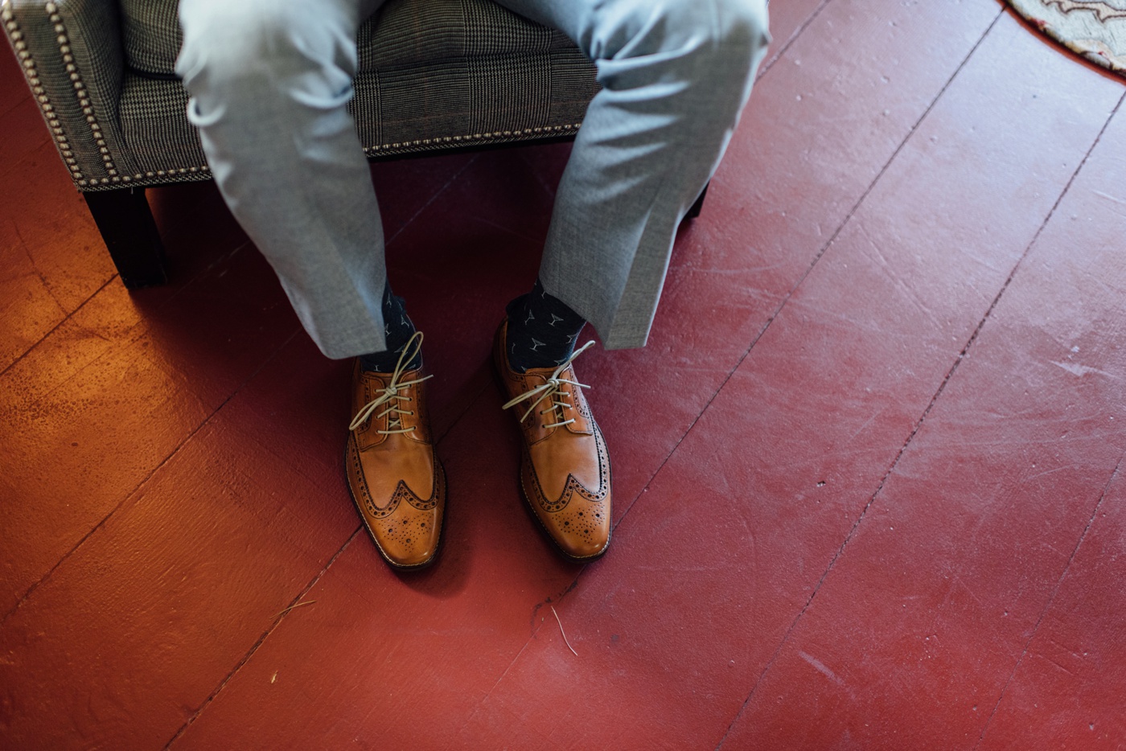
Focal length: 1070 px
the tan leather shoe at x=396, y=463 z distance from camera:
1.163 meters
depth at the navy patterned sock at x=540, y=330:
1.141 meters
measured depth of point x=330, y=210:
0.929 meters
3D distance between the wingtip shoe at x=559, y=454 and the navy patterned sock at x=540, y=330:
0.144 meters
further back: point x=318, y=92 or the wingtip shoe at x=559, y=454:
the wingtip shoe at x=559, y=454
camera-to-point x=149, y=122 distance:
1.078 meters
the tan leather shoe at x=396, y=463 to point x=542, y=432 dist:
0.165 meters
